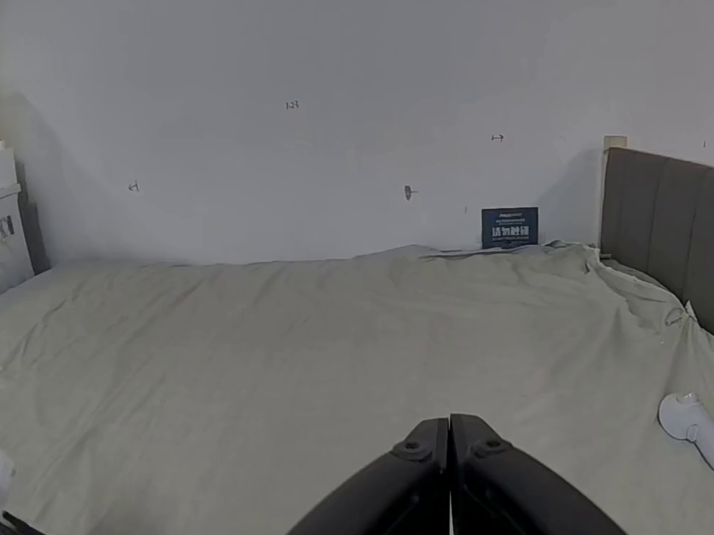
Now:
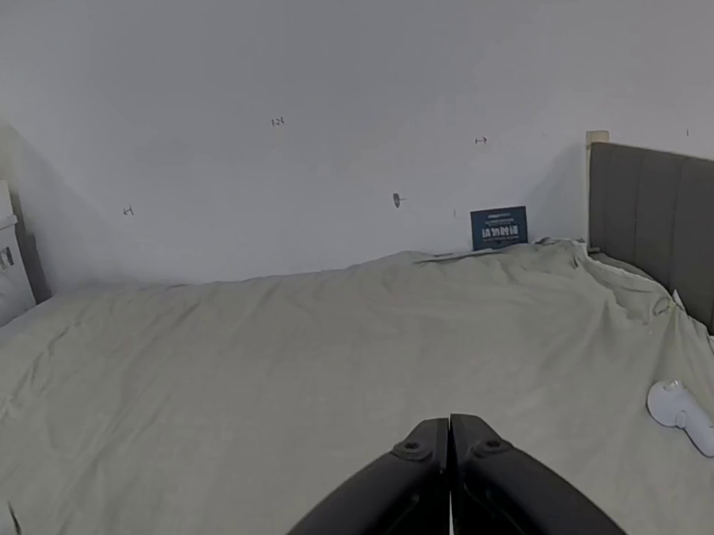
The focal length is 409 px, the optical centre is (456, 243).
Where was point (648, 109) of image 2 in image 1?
[666, 118]
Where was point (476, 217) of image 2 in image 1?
[487, 215]
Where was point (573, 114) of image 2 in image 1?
[591, 119]
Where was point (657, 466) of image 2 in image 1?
[667, 480]
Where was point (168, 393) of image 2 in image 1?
[163, 374]
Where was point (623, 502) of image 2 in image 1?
[632, 515]
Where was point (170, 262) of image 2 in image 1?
[173, 241]
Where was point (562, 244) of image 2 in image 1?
[573, 248]
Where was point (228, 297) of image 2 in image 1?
[230, 280]
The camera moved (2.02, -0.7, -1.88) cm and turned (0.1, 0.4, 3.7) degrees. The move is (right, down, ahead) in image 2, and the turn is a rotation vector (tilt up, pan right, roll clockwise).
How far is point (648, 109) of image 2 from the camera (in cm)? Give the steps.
Same point in image 1: (666, 118)
Lens distortion: too large to triangulate
Depth: about 122.9 cm
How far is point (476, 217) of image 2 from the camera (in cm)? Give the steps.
Same point in image 1: (487, 215)
Lens distortion: small
With the camera's turn undone = (487, 215) rotated by (-0.1, -0.4, -3.7) degrees = (482, 214)
Shift in x = 482 - 476 = 6 px, too small to triangulate
Depth: about 128.0 cm
